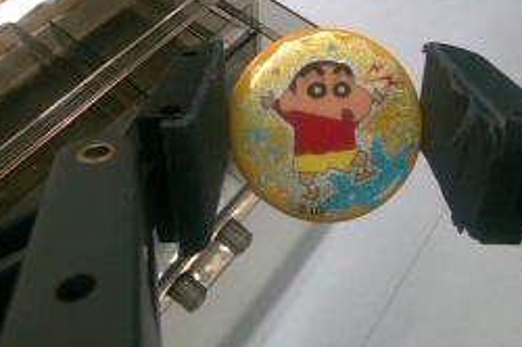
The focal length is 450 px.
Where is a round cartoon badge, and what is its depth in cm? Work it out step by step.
Position in the image: (326, 105)
Edge pixels: (325, 30), (325, 220)
Size in pixels = 220 - 30 = 190 px
True size ~ 3.8 cm
Distance from the camera = focal length * true size / size in pixels = 450 * 3.8 / 190 = 9.0 cm
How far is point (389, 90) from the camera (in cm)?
9.2
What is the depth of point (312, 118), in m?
0.092
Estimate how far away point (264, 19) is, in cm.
23.2
